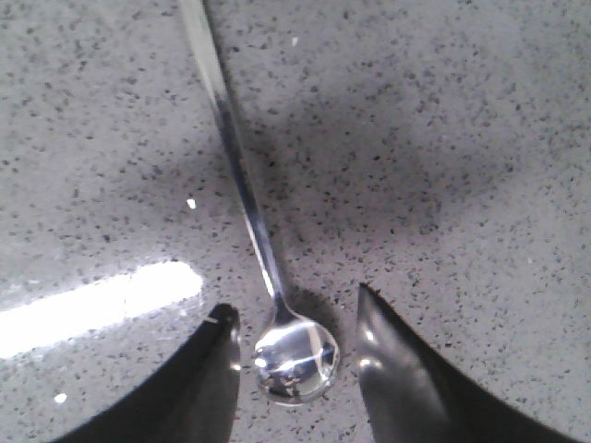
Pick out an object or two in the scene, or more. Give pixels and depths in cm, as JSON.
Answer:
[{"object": "spoon", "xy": [278, 315], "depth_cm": 19.2}]

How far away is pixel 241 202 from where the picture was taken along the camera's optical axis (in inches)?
7.29

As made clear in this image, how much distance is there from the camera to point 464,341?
8.16 inches

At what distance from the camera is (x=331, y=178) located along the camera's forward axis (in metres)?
0.189

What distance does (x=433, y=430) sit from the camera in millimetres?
63

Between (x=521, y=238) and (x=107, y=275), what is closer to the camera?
(x=107, y=275)

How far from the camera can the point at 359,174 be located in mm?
190

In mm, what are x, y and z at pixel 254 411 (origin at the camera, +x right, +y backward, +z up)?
(-17, -199, -87)

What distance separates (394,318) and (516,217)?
0.423 feet

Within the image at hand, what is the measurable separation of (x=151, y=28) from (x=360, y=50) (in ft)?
0.266

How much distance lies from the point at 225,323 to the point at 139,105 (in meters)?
0.109

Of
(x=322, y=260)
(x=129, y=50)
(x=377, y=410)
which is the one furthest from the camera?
(x=322, y=260)

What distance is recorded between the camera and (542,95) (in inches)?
7.73

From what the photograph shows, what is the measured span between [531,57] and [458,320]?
0.118m

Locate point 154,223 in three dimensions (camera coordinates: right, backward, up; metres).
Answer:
(-0.055, -0.182, -0.005)

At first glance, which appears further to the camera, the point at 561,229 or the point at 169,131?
the point at 561,229

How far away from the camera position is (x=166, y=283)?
18.6cm

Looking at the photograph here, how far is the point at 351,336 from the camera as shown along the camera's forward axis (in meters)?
0.200
